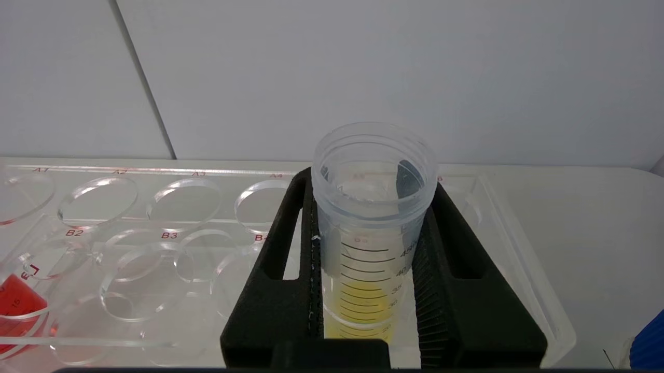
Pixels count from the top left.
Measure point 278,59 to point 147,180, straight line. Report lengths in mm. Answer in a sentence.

The estimated distance from point 147,180 to point 278,59 is 137 millimeters.

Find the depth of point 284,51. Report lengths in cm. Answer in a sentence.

The depth of point 284,51 is 21.7 centimeters.

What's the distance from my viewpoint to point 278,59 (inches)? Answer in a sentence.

From the lens, point 278,59 is about 8.7 inches away.

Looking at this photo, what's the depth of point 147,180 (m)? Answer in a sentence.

The z-distance from the camera to point 147,180 is 0.256 meters.

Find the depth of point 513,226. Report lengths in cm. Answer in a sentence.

In this image, the depth of point 513,226 is roughly 22.9 centimeters.

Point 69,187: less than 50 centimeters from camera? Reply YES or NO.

YES

